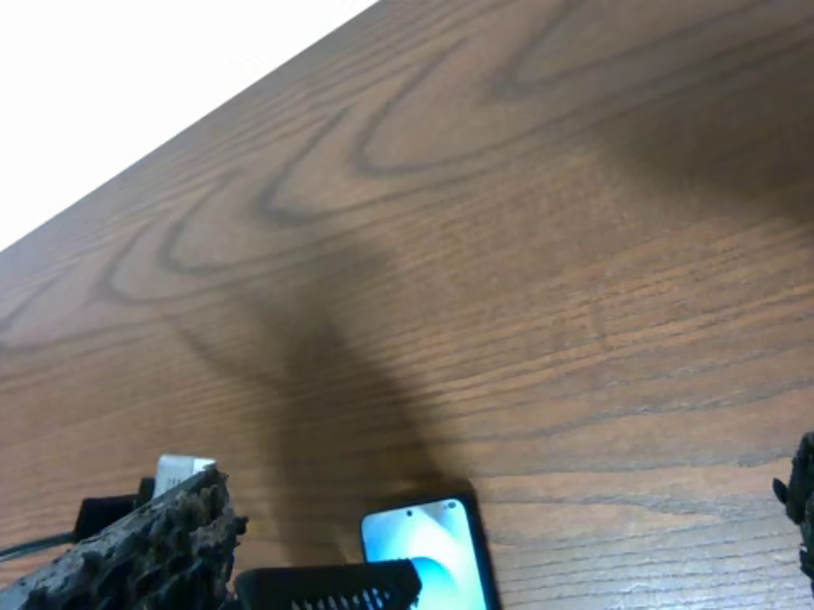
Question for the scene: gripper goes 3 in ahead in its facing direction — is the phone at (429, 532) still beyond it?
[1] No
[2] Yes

[2] Yes

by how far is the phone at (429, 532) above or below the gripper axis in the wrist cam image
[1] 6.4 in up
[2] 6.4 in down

[2] 6.4 in down

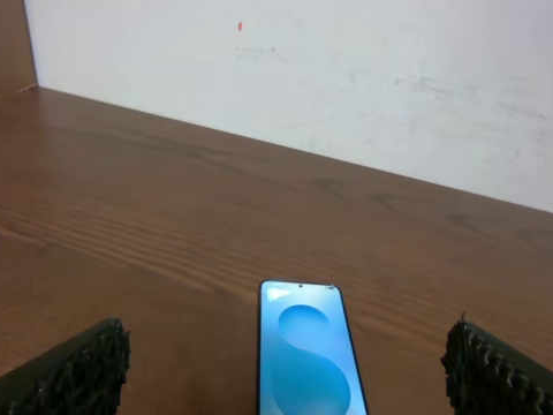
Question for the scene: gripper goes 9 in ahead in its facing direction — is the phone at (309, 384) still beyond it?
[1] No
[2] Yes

[1] No

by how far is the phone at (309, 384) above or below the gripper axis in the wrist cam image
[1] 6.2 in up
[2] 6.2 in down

[2] 6.2 in down

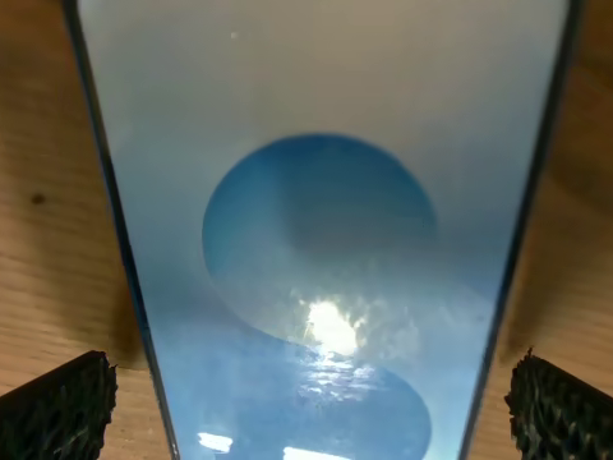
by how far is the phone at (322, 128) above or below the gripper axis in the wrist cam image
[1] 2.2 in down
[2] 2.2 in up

[2] 2.2 in up

